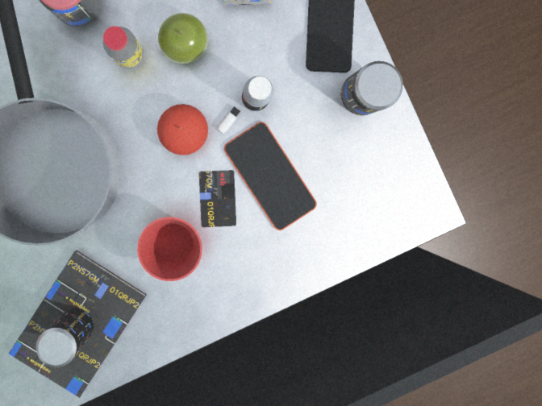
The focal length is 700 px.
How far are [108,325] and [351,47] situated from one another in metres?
0.557

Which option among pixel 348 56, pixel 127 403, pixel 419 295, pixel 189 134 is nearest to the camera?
pixel 189 134

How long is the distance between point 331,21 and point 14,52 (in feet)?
1.503

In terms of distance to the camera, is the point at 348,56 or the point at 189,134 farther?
the point at 348,56

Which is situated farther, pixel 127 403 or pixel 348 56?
pixel 127 403

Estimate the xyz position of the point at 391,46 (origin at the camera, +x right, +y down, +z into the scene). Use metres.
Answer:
(0.340, -0.442, 1.974)

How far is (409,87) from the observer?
78.13 inches

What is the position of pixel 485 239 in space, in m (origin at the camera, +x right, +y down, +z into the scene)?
(0.618, 0.106, 2.024)

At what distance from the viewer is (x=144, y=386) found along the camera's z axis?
144.8 centimetres

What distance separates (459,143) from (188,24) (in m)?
1.215

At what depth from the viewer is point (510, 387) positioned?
2054mm

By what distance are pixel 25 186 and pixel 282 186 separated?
15.31 inches

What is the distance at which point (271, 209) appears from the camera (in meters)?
1.061

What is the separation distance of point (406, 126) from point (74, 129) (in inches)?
19.91

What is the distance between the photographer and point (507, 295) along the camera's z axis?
103.0cm

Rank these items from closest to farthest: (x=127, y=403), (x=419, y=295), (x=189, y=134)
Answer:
1. (x=189, y=134)
2. (x=419, y=295)
3. (x=127, y=403)

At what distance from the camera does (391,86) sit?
3.112ft

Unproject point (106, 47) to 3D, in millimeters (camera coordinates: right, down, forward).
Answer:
(-223, -211, 935)

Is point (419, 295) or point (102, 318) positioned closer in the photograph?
point (102, 318)

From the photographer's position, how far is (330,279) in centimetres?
108.2

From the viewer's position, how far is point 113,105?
1044mm

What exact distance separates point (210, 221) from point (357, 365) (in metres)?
0.306

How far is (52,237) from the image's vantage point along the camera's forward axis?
39.26 inches
